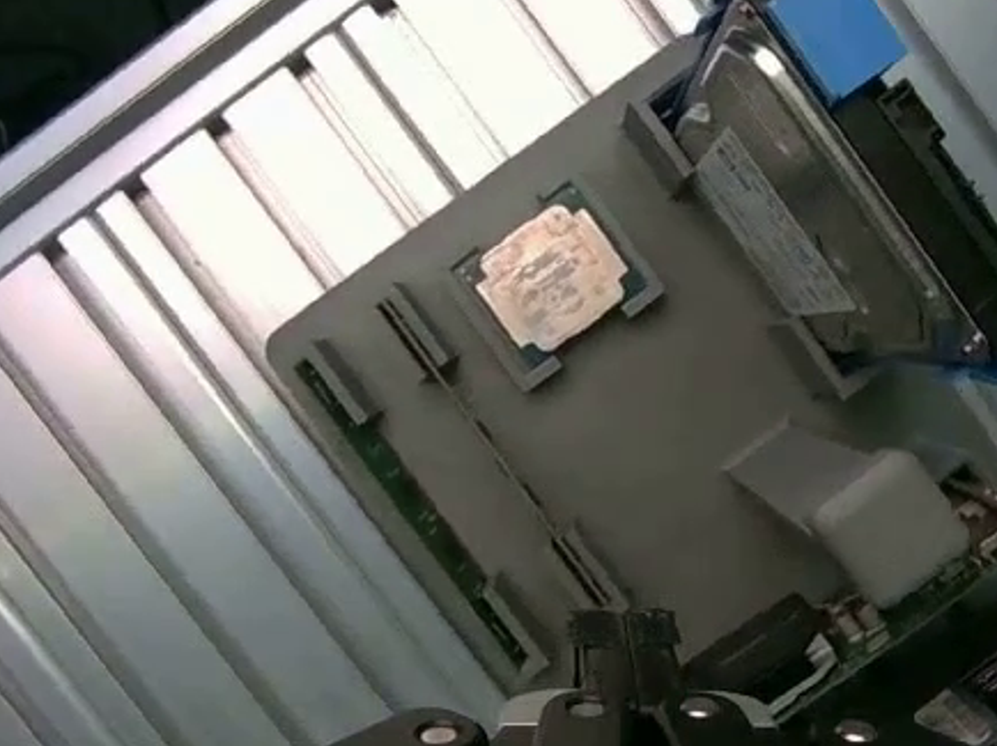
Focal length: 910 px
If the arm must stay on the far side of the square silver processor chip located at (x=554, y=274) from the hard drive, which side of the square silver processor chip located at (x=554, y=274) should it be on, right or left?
Left.

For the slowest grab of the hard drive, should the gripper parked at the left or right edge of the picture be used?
Left.

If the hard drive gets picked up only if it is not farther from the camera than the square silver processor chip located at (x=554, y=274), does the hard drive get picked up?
Yes.

